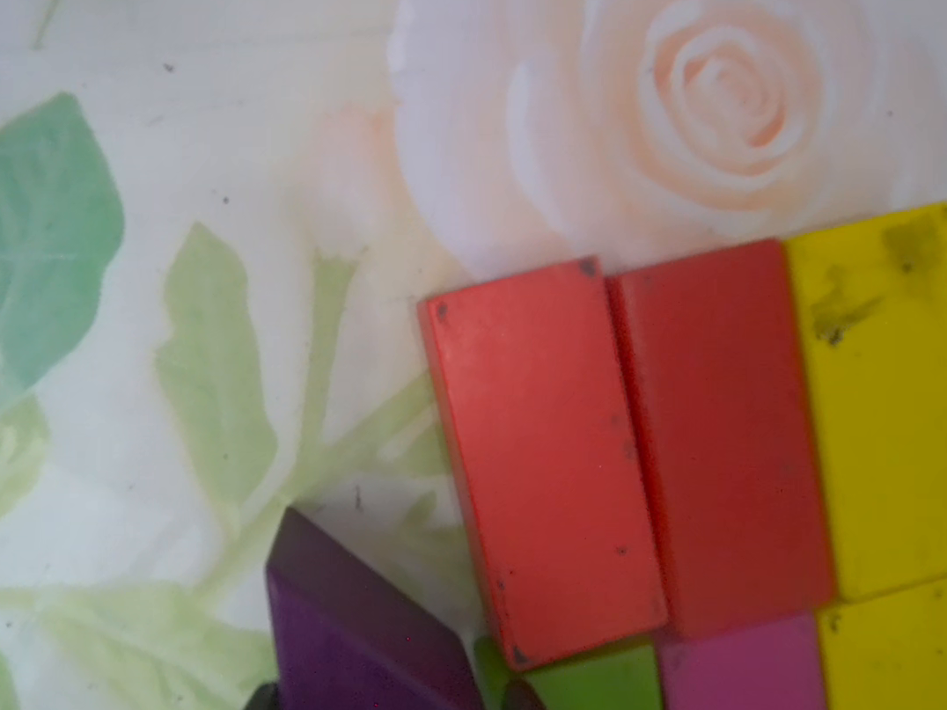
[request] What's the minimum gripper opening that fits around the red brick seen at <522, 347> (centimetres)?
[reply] around 3.0 cm
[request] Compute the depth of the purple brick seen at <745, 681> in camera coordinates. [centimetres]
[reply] around 10.3 cm
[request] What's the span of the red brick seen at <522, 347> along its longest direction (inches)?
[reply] around 2.4 in
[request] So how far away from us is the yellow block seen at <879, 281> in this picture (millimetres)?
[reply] around 99 mm
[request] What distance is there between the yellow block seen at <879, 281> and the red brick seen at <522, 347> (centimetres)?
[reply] around 6.2 cm
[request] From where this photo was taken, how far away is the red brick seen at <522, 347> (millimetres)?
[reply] around 96 mm
